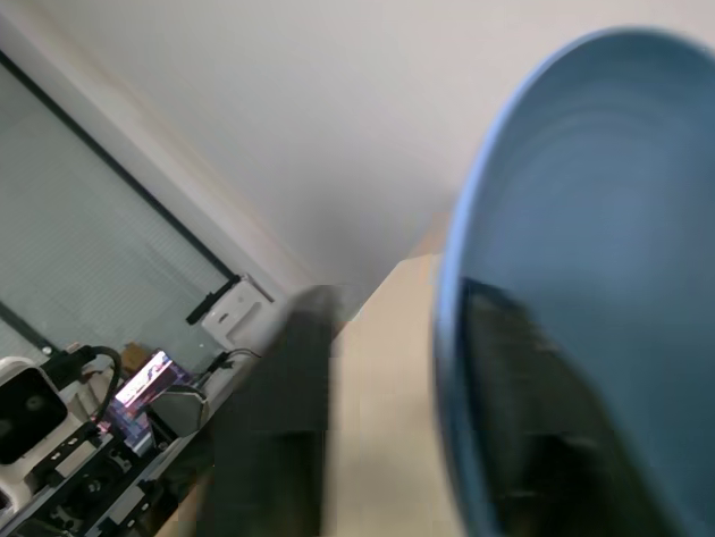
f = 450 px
Between pixel 600,60 and pixel 481,329, the more distant from the lens is pixel 600,60.
The z-distance from the camera to pixel 629,318 is 14.1 centimeters.
Judging by eye, pixel 61,418 is 22.9 centimeters from the camera.
Along the camera's viewing axis, pixel 460,237 is 8.7 centimeters out.
